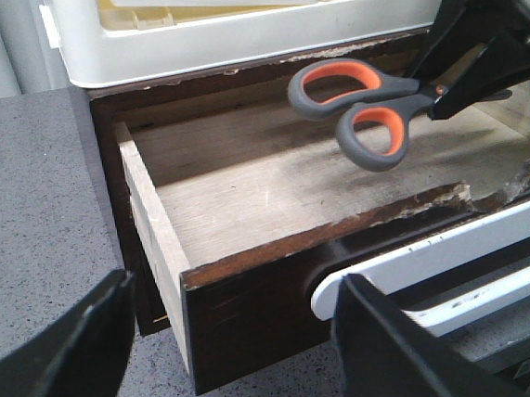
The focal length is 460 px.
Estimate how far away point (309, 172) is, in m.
0.325
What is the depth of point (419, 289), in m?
0.223
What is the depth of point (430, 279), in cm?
22.3
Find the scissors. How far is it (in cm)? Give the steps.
Location: (389, 101)
Endpoints: (307, 66), (407, 130)
Apparent span = sqrt((407 - 307)**2 + (130 - 66)**2) = 119 px
Real span ~ 6.7 cm
Distance = focal length * real span / apparent span = 460 * 6.7 / 119 = 25.9 cm
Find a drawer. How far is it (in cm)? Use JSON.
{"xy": [251, 206], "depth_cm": 29.6}
